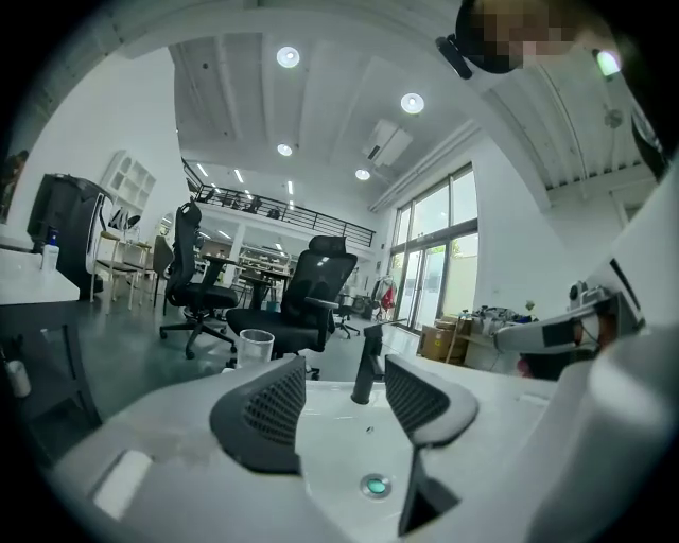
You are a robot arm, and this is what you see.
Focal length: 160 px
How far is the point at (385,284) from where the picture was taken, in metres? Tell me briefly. Looks like 4.61 m.
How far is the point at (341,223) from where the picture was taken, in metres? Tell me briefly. Looks like 5.92 m.
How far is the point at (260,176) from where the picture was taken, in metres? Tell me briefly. Looks like 4.96 m.
